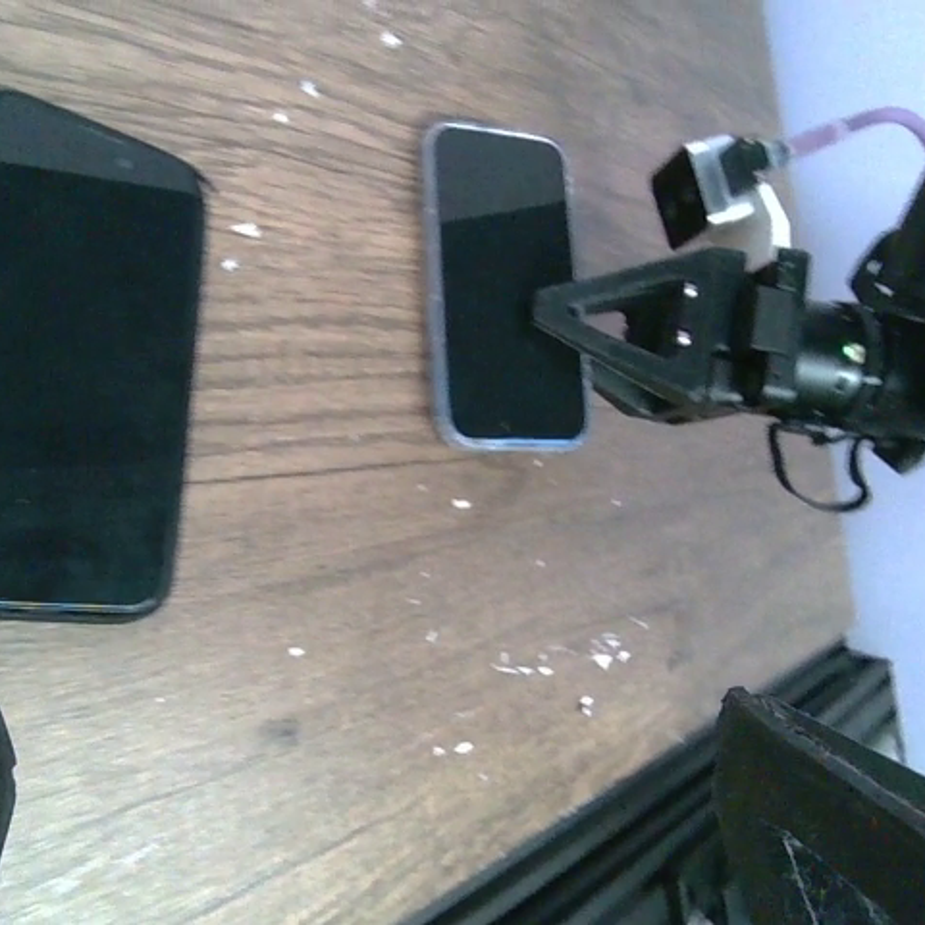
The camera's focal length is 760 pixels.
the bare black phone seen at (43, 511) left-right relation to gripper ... left
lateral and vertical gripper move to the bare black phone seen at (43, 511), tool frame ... left: 8.9 cm and down: 2.8 cm
